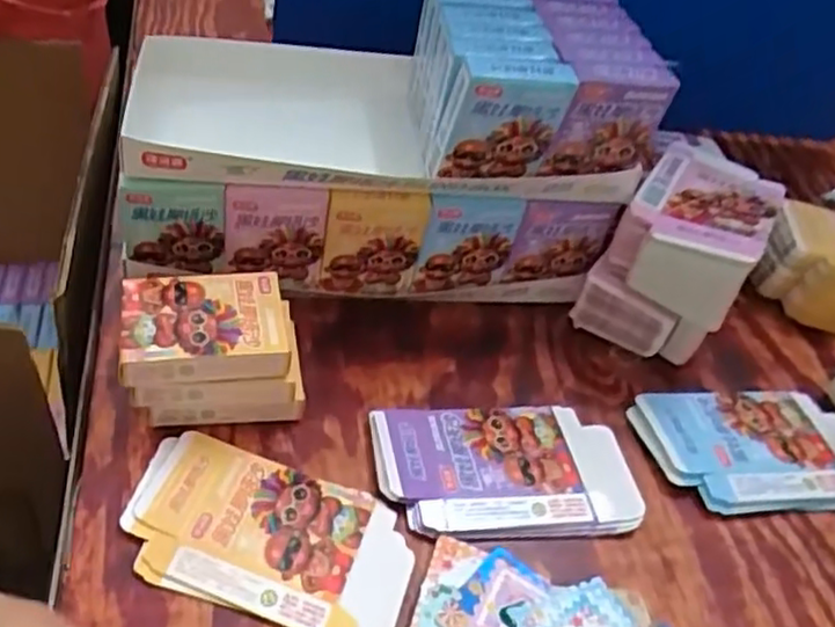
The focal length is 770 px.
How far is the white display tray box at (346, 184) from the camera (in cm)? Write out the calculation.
Edges: (119, 148), (631, 197)
Actual span ~ 38.3 cm
Apparent span = sqrt((631 - 119)**2 + (197 - 148)**2) = 514 px
Distance = focal length * actual span / apparent span = 770 * 38.3 / 514 = 57.4 cm
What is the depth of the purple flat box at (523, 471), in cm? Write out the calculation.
Edges: (376, 477), (631, 471)
Actual span ~ 15.3 cm
Apparent span = sqrt((631 - 376)**2 + (477 - 471)**2) = 255 px
Distance = focal length * actual span / apparent span = 770 * 15.3 / 255 = 46.2 cm
